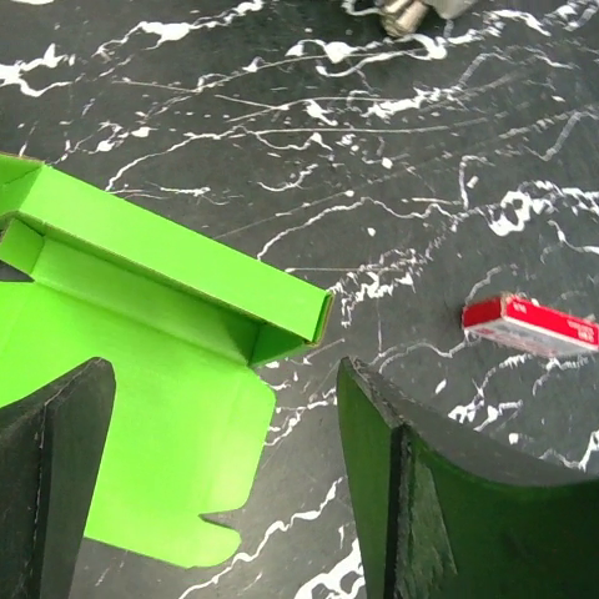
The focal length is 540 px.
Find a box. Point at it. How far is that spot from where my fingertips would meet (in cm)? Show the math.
Where the fingertips would meet: pixel (221, 369), depth ~ 14.9 cm
Box: pixel (504, 318), depth ~ 30.4 cm
Ahead = object depth - fingertip depth = 30.4 - 14.9 = 15.5 cm
Right of the fingertips ~ 15.1 cm
Down from the fingertips ~ -1.0 cm
Total distance = sqrt(ahead**2 + right**2 + down**2) = sqrt(15.5**2 + 15.1**2 + (-1.0)**2) = 21.7 cm
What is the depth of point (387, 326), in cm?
32.2
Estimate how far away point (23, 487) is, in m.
0.09
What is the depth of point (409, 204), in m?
0.34
